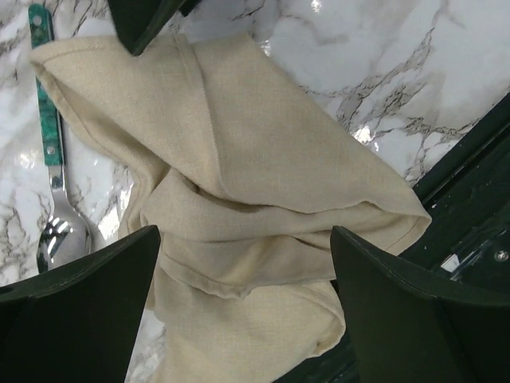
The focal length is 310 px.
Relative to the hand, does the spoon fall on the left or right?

Left

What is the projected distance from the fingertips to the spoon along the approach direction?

0.040 m

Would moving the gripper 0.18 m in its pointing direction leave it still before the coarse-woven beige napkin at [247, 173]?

No

